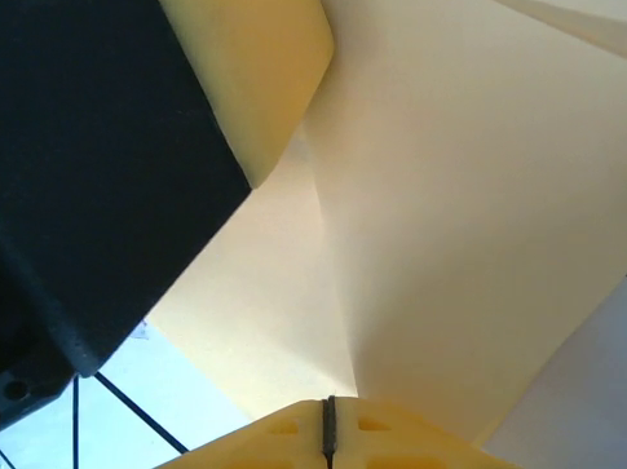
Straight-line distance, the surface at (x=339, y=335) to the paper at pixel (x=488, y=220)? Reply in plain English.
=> The distance is about 1.6 inches.
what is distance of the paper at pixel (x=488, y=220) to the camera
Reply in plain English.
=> Estimated at 3.3 inches.
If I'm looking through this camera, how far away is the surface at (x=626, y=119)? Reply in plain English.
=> Its depth is about 2.7 inches.
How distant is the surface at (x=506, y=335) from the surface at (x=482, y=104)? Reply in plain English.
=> It's about 1.5 inches.
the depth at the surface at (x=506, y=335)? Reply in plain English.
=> Looks like 3.4 inches.
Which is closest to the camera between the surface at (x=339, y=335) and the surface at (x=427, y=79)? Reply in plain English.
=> The surface at (x=427, y=79) is nearer the lens.
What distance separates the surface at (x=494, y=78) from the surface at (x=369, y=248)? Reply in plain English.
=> roughly 1.5 inches
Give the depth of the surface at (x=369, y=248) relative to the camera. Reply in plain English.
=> The surface at (x=369, y=248) sits about 3.9 inches away.
